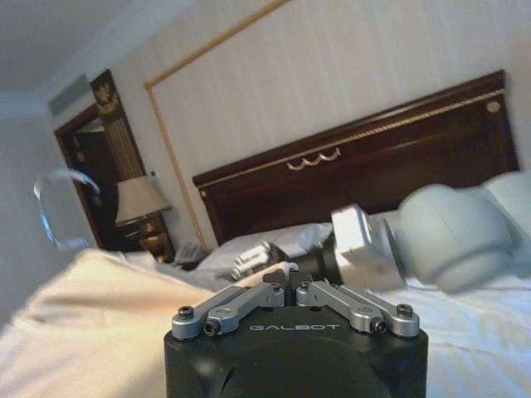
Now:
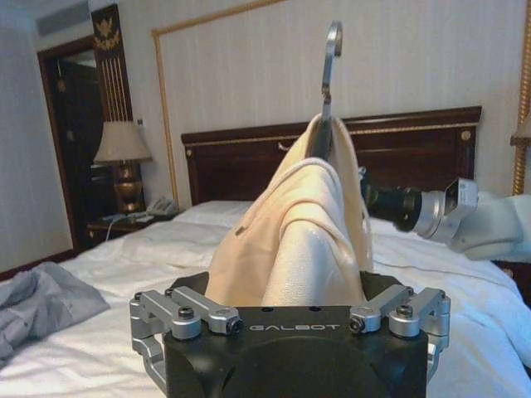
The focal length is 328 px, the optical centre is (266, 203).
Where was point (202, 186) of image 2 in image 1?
[225, 224]
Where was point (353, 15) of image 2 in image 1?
[333, 12]
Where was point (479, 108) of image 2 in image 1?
[501, 72]
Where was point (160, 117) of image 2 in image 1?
[170, 164]
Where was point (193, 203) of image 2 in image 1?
[219, 243]
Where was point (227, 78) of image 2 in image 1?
[223, 110]
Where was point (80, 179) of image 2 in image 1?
[115, 239]
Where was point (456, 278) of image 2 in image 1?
[519, 295]
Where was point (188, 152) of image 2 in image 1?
[203, 194]
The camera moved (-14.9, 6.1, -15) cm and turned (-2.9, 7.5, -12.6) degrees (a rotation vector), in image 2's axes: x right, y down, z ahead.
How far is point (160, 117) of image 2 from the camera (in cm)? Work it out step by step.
In image 1: (170, 164)
Lens distortion: small
With the camera's turn undone = (170, 164) rotated by (2.9, -7.5, 12.6) degrees = (134, 119)
Parallax in x = 134 - 160 = -26 px
Pixels from centre = 134 - 266 = -132 px
Depth = (focal length · move right - pixels from centre · move ahead) / parallax = (328 · (-14.9) - (-132) · (-15)) / (-26) = (-4887.2 - 1980) / (-26) = -6867.2 / (-26) = 264.1 cm
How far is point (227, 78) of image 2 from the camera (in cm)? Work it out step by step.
In image 1: (223, 110)
Lens distortion: small
With the camera's turn undone = (223, 110) rotated by (2.9, -7.5, 12.6) degrees = (202, 77)
Parallax in x = 202 - 227 = -25 px
Pixels from centre = 202 - 266 = -64 px
Depth = (focal length · move right - pixels from centre · move ahead) / parallax = (328 · (-14.9) - (-64) · (-15)) / (-25) = (-4887.2 - 960) / (-25) = -5847.2 / (-25) = 233.9 cm
